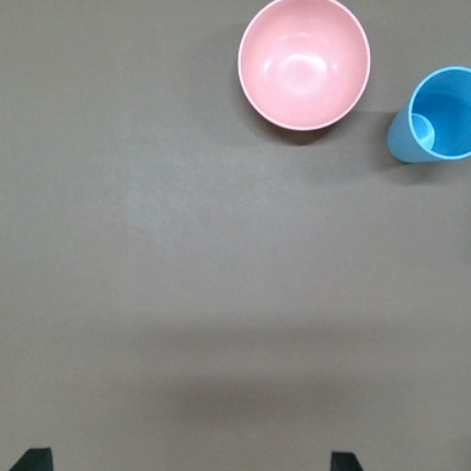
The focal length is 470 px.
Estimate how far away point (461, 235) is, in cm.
54.9
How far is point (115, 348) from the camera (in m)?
0.567
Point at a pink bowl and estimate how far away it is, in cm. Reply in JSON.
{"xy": [303, 56], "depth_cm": 51.7}
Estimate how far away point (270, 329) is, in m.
0.562
